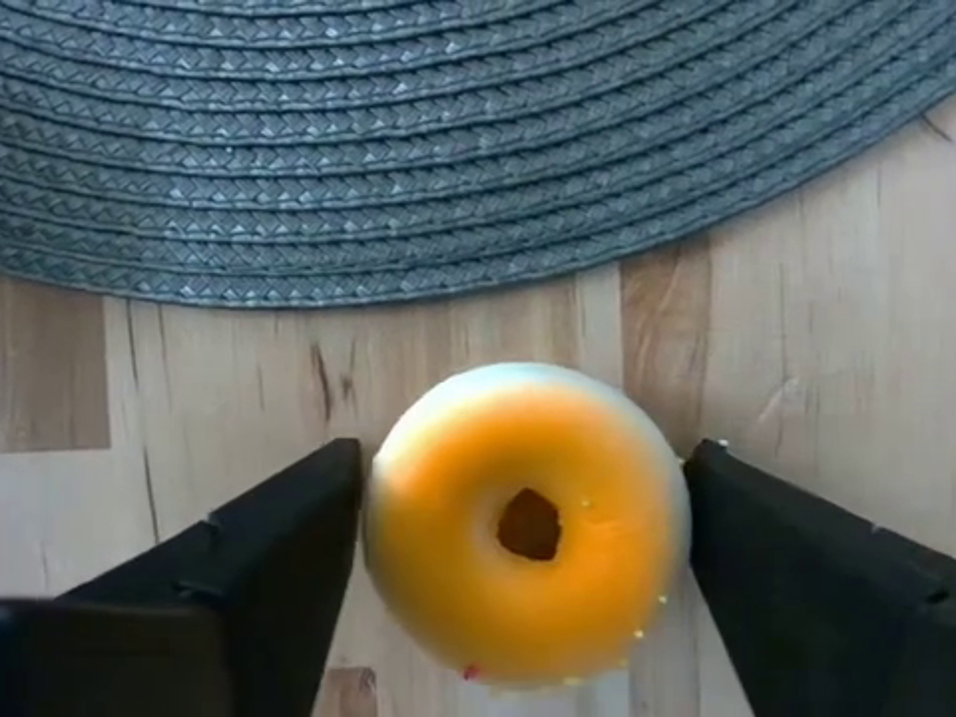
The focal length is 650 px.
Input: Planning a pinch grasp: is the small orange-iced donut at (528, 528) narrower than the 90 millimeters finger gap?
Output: Yes.
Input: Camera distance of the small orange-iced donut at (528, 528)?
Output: 98 millimeters.
